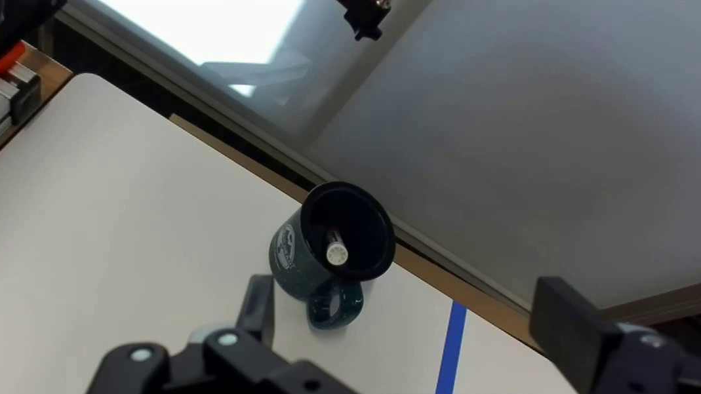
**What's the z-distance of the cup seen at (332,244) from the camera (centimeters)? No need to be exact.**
The depth is 42 centimeters.

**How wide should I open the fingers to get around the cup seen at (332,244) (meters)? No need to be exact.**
Looks like 0.13 meters.

